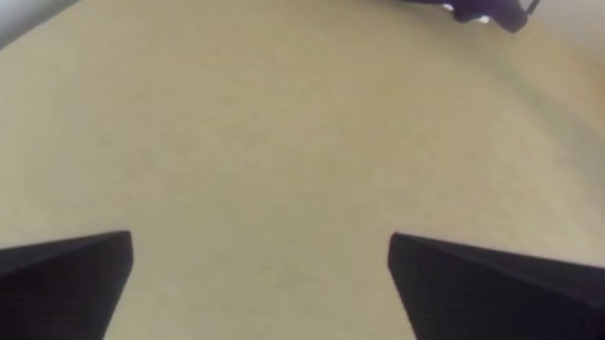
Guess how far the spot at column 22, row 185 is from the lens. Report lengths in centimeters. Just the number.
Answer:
26.7
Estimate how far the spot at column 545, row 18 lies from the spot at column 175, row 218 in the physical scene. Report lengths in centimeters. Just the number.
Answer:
124.6
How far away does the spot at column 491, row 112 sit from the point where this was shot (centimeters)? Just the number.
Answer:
42.6
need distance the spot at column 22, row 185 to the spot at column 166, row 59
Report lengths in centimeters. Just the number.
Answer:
16.7
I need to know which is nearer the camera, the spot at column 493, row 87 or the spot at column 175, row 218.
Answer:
spot at column 175, row 218
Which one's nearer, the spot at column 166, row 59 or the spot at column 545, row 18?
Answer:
spot at column 166, row 59
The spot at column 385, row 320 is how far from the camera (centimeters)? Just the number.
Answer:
28.1
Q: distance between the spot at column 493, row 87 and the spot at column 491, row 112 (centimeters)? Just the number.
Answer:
4.5
